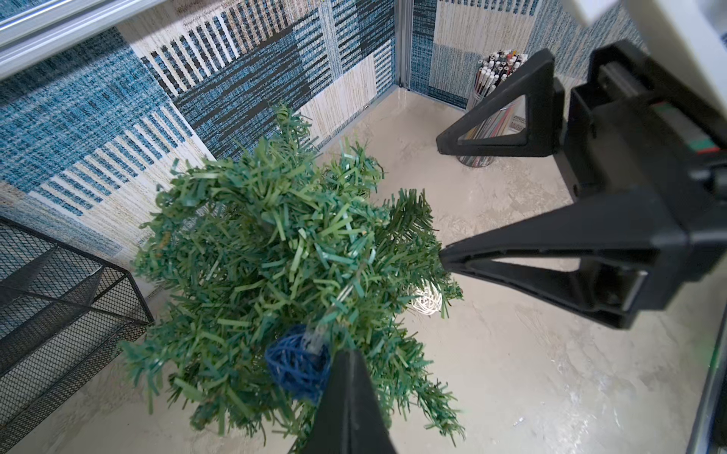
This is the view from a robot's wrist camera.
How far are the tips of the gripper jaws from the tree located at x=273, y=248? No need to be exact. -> 6 cm
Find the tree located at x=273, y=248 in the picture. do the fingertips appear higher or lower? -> lower
